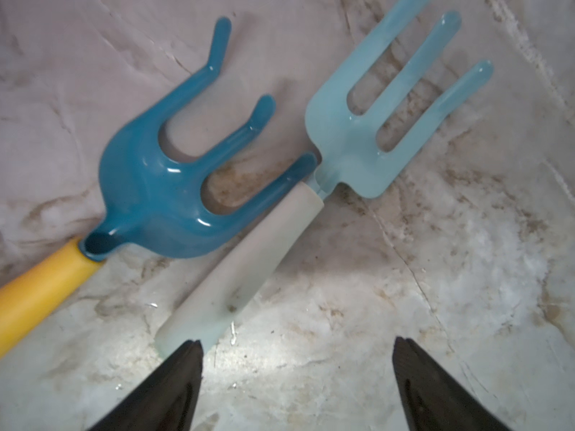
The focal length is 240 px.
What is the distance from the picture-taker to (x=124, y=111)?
12.7 cm

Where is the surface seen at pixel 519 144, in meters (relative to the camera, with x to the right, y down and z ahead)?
(0.151, -0.043, 0.149)

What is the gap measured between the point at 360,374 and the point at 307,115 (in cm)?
14.7

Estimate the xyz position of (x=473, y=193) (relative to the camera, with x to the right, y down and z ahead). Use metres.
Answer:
(0.119, -0.013, 0.148)

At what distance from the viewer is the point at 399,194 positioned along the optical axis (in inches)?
5.67

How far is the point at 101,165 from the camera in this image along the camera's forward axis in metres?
0.118

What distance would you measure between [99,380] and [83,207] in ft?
0.285

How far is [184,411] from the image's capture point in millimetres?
85

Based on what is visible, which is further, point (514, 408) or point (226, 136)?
point (514, 408)

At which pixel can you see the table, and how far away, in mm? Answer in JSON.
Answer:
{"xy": [483, 298], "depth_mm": 154}

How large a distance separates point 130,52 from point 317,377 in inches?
7.70

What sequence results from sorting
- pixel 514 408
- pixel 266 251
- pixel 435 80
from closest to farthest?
pixel 266 251, pixel 435 80, pixel 514 408

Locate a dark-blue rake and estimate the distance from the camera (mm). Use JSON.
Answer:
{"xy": [154, 194], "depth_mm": 123}

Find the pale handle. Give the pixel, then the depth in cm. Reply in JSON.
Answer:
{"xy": [244, 268], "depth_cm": 11.7}

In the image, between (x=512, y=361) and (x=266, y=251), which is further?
(x=512, y=361)

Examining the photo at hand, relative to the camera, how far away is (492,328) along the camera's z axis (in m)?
0.156

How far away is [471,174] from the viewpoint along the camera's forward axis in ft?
0.483

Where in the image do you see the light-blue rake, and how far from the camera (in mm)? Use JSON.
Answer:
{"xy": [348, 149], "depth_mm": 128}

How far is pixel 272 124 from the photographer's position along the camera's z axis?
0.441 ft

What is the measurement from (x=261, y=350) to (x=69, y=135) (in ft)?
0.475

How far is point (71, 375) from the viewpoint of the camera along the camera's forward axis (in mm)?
134
